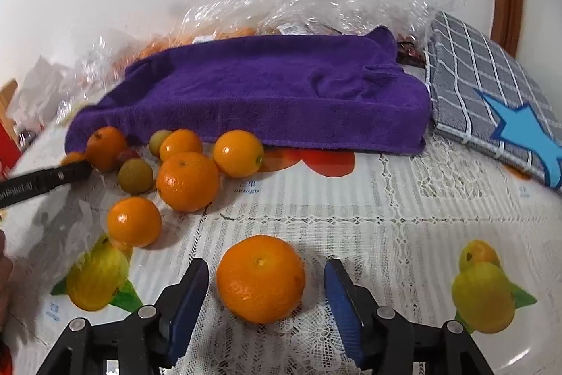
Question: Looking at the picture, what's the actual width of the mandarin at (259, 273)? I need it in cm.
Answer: 3.9 cm

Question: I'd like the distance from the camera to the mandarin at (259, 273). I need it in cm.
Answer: 9.9 cm

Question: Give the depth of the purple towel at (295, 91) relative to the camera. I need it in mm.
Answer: 236 mm

